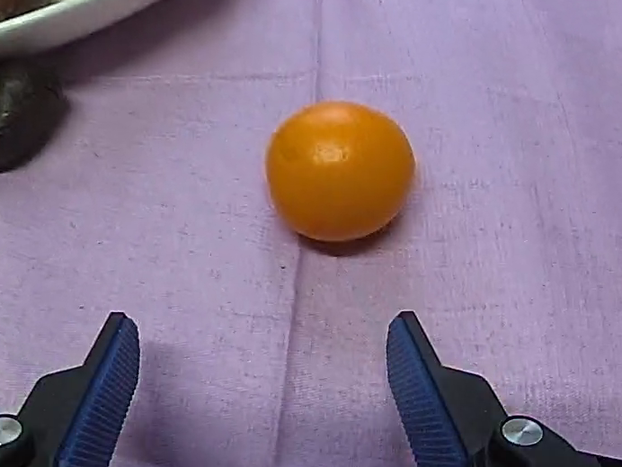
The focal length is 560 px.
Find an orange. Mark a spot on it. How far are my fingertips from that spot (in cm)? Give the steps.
Where the fingertips would meet: pixel (269, 336), depth ≈ 12.9 cm
Orange: pixel (339, 168), depth ≈ 13.2 cm
Ahead = object depth - fingertip depth = 13.2 - 12.9 = 0.3 cm
Right of the fingertips ≈ 1.7 cm
Down from the fingertips ≈ -4.0 cm
Distance = √(ahead² + right² + down²) = √(0.3² + 1.7² + (-4.0)²) = 4.4 cm
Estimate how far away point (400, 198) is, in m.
0.137
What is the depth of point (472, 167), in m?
0.164
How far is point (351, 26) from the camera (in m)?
0.210
